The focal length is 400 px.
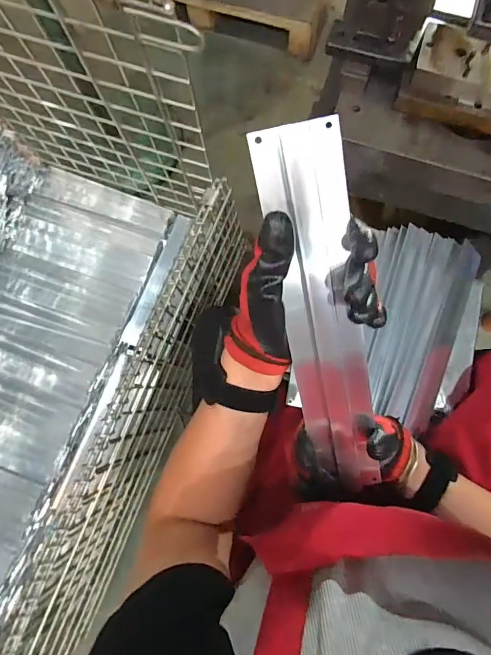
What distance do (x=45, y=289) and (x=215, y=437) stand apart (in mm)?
845

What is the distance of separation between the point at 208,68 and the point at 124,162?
81.7 centimetres

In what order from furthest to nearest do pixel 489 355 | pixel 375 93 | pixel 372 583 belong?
pixel 489 355 > pixel 375 93 > pixel 372 583

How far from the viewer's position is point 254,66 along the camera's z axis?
135.9cm

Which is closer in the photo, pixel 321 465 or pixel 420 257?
pixel 321 465

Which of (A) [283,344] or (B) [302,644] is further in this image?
(A) [283,344]

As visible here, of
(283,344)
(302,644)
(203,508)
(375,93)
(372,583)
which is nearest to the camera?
(302,644)

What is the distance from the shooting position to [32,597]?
0.640 metres

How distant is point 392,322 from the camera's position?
1.936 ft

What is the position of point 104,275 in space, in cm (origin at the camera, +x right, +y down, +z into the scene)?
(-38.5, -15.1, 111.3)

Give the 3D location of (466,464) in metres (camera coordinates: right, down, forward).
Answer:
(0.285, 0.173, 0.504)

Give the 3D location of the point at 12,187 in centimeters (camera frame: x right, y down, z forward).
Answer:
(-51.1, -31.4, 88.5)

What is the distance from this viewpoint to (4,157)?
831 mm

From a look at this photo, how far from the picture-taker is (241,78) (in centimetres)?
138.4

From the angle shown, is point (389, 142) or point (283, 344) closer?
point (283, 344)

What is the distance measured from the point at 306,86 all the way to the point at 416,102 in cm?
102.0

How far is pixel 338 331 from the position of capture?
1.026ft

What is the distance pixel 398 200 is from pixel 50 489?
869 millimetres

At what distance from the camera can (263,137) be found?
0.253 m

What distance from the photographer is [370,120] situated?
52.7 centimetres

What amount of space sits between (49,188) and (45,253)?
161mm

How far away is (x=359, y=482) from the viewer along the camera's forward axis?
38.7 cm

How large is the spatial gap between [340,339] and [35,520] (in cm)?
81.9
